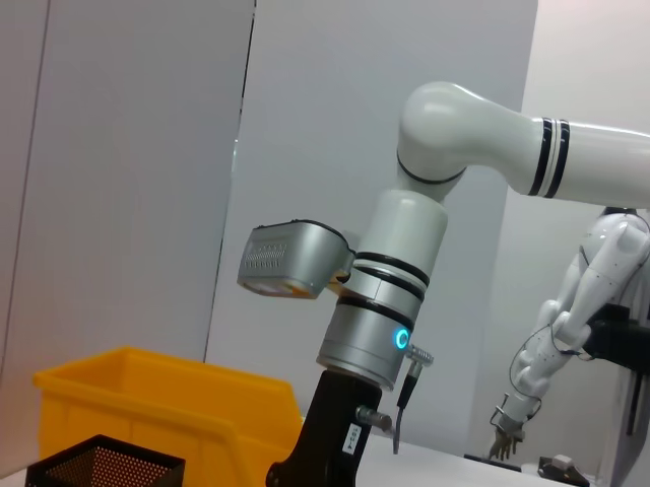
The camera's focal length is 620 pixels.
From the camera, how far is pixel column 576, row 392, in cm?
It's about 271.1 centimeters away.
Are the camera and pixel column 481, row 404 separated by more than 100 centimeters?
Yep.
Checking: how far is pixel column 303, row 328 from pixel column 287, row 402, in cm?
approx 32.6 centimeters
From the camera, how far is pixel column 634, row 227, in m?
1.839 meters.
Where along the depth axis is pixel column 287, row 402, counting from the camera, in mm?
I'd estimate 599 millimeters.
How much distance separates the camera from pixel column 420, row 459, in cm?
Estimated at 79.7 centimeters.
